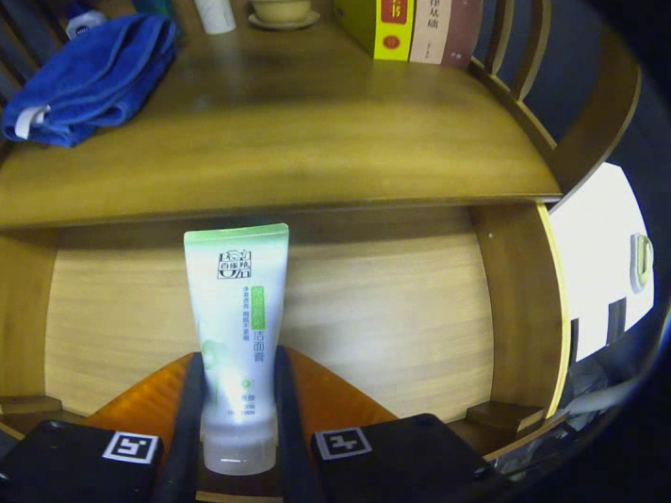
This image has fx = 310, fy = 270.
Prompt: Is the blue towel near (94,81) nearer to the camera than the open drawer near (382,307), or the other way round?
Response: blue towel

Prompt: I need to know if the wooden desk near (269,137) is closer than 34 centimetres to the camera. (Y/N)
Response: Y.

Prompt: Give me the depth of the saucer near (284,23). (Unit: centimeters) Leave out the unit.
Response: 26.8

Prompt: Report the depth value at point (150,92). (Unit: centimeters) Leave out the unit.
Response: 22.5

Prompt: Roughly how much farther back than point (66,185) is point (274,39) (centimeters)? Leave out the unit.
Response: 10.1

Prompt: Work out whether point (247,201) or point (268,383) is the more distant one.
Response: point (247,201)

Prompt: Depth of point (118,59) from the viewer (centimeters)? Leave out the unit.
Response: 17.0

Prompt: Tell me if point (323,177) is beyond 8 centimetres from the camera. (Y/N)
Response: Y.

